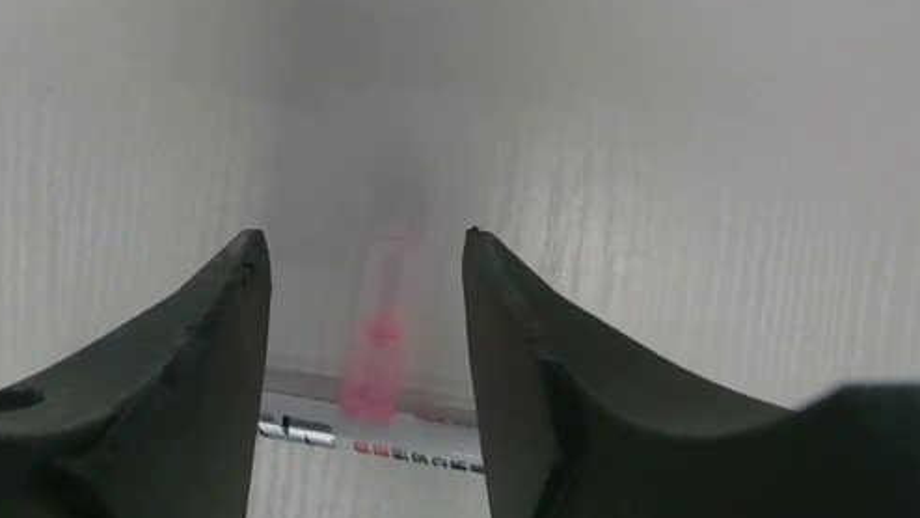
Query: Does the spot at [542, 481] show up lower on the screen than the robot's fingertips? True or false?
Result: true
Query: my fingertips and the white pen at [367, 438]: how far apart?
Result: 6.0 cm
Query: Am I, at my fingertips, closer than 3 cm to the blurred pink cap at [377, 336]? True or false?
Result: false
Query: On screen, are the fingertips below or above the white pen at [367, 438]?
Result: above
